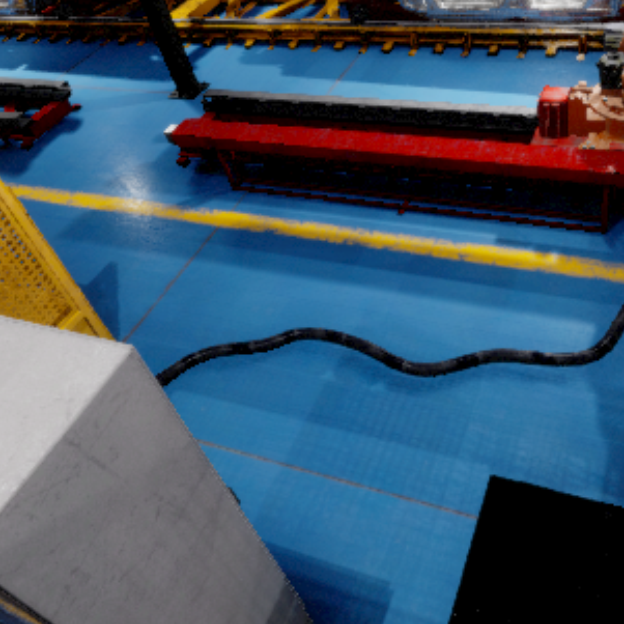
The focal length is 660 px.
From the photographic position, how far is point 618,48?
4462 mm

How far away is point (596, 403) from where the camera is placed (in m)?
3.86

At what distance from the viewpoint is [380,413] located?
425 centimetres

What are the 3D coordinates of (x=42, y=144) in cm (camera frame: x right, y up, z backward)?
(-294, 194, -785)

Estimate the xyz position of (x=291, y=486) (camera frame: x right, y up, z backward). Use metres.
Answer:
(-0.08, -0.99, -4.09)

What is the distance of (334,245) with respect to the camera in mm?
5434

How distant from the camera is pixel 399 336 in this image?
4618 millimetres

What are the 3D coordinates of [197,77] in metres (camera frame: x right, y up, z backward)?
(-1.34, 2.92, -8.19)

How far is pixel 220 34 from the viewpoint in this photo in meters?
8.80

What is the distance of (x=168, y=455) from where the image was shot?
220 centimetres

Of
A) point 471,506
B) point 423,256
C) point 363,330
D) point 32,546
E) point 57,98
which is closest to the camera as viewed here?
point 32,546

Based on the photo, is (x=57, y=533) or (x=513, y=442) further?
(x=513, y=442)

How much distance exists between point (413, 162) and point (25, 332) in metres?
3.55

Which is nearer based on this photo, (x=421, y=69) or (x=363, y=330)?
(x=363, y=330)

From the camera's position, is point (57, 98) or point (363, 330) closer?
point (363, 330)

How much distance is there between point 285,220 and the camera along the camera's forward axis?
5.82m

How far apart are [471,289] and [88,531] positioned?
335 cm

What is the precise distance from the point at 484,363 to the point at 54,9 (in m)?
8.72

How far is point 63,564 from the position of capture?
6.30 feet

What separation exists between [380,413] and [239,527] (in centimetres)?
174

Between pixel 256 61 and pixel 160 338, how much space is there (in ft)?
14.6

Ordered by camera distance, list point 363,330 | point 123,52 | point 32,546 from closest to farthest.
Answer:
point 32,546
point 363,330
point 123,52

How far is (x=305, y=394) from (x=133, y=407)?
2542mm
